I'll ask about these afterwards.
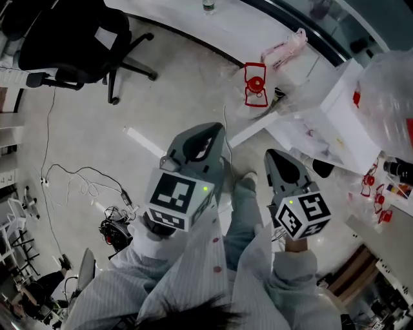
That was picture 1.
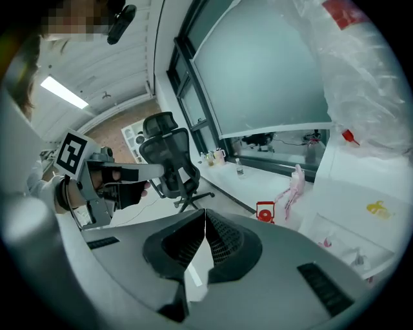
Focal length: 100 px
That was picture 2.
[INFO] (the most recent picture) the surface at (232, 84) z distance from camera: 0.8 metres
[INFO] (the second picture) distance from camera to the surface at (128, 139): 2.2 metres
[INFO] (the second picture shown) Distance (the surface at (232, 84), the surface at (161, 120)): 0.8 metres
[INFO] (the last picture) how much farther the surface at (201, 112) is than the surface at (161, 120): 0.8 metres
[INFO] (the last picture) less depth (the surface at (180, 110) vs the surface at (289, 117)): The surface at (289, 117)
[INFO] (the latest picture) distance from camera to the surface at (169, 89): 1.8 metres
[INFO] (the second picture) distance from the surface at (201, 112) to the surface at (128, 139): 2.2 metres
